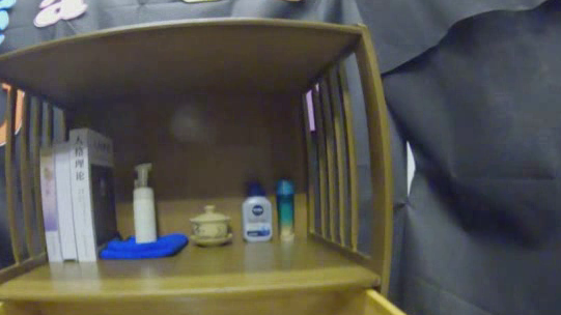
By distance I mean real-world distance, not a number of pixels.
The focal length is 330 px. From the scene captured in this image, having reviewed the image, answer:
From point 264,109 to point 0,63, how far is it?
1.750 ft

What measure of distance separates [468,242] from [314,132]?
0.55 meters

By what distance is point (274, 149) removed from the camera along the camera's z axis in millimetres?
732

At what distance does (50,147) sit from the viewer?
498 mm

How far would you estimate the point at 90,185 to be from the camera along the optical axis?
512 mm

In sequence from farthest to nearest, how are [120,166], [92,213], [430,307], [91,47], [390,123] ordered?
[390,123] → [430,307] → [120,166] → [92,213] → [91,47]

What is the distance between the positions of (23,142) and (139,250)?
0.31 metres

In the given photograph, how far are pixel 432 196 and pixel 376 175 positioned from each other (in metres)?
0.65

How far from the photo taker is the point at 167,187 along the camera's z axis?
0.68 meters

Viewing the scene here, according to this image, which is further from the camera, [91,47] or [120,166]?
[120,166]

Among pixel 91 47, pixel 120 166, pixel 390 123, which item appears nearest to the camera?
pixel 91 47

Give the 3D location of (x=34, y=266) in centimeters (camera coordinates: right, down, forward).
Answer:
(-41.3, 19.0, 42.2)

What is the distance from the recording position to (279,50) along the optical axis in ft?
1.60

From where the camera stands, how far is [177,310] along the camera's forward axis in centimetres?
41.0

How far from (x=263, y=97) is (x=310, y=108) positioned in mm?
111

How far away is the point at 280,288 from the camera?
363 millimetres

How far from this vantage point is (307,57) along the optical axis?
52.1cm

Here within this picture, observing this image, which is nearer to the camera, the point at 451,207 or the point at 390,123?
the point at 451,207

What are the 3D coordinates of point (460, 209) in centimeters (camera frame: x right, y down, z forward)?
(51.4, 12.8, 83.4)

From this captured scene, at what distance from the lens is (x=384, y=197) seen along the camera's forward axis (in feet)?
1.31

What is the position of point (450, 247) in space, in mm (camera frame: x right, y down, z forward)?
(506, 255, 848)

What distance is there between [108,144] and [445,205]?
35.76 inches
